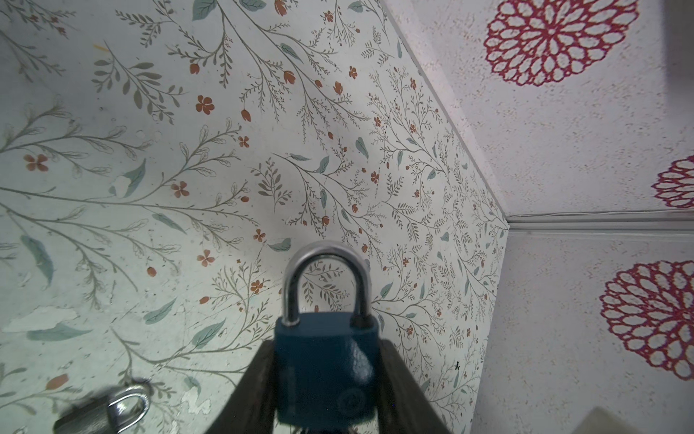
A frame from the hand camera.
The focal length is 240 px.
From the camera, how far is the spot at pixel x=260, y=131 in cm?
Roughly 26.3 cm.
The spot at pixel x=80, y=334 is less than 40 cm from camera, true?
yes
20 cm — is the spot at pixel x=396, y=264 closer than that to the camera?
no
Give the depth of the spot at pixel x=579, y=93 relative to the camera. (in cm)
I'd estimate 41.2 cm.
